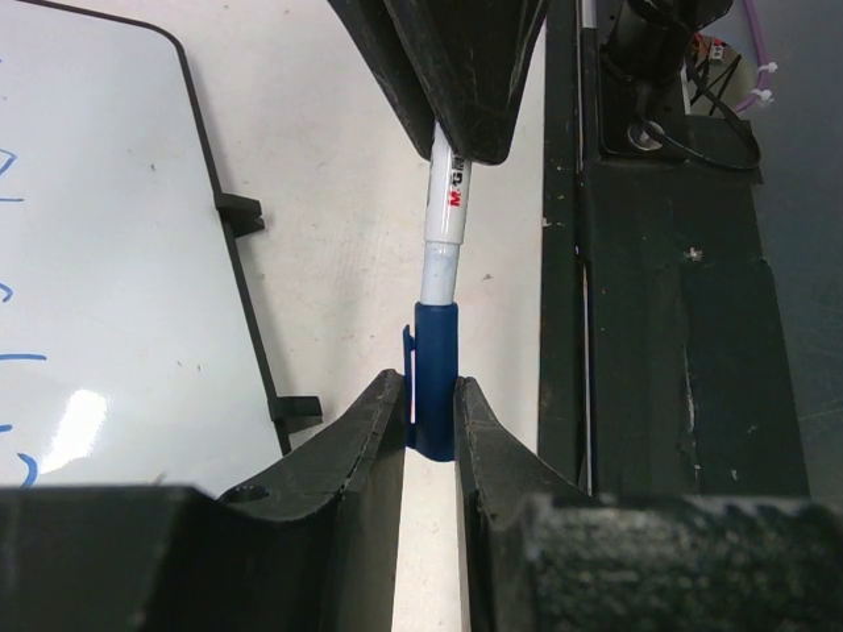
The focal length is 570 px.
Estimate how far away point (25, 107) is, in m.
0.345
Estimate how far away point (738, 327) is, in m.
0.386
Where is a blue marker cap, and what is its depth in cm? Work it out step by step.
Pixel: (430, 440)
Edge pixels: (431, 306), (431, 458)
Size in the image = 458 - 306 = 152 px
Actual size ≈ 3.9 cm
Depth = focal length * actual size / size in the image = 570 * 3.9 / 152 = 14.6 cm
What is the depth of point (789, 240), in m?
0.416
